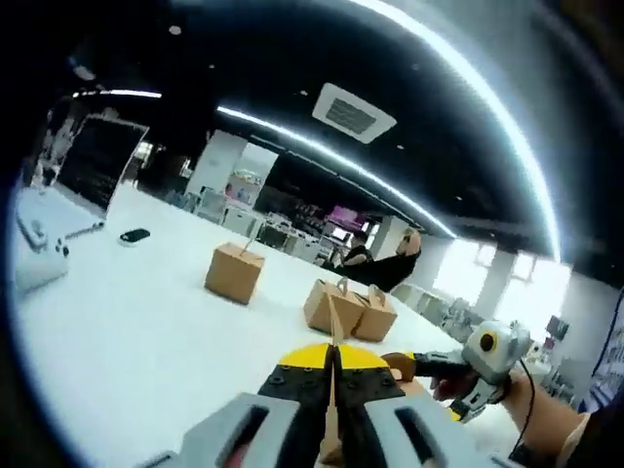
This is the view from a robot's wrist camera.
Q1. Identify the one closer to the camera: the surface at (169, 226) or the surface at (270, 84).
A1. the surface at (169, 226)

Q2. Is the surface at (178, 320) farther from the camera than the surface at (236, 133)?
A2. no

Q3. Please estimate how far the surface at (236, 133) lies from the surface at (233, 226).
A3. 2.69 m

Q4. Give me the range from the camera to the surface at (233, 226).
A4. 2.93 m

